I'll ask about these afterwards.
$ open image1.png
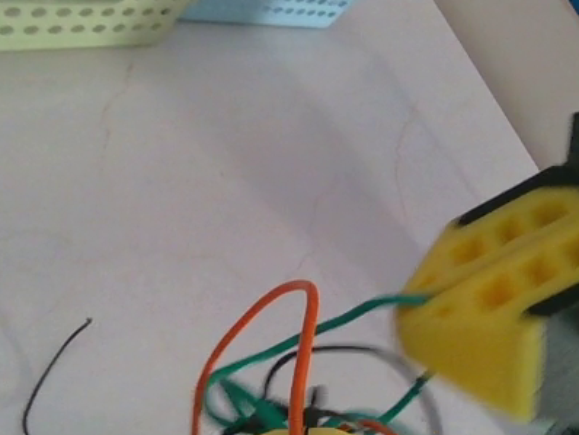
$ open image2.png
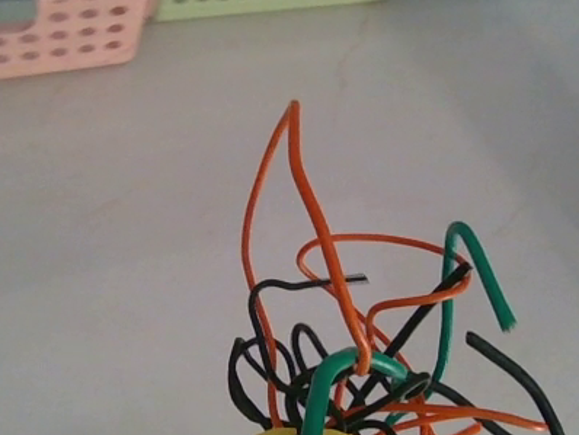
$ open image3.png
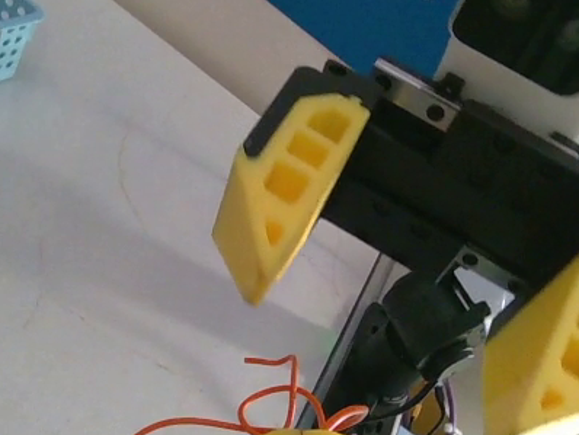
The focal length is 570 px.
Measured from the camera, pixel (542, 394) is 14 cm away.
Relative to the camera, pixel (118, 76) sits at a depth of 69 cm.
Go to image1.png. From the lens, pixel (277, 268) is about 39 cm away.
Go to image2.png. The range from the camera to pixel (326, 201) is 36 cm.
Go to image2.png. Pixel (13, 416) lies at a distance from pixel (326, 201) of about 21 cm.
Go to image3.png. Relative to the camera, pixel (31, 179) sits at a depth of 52 cm.
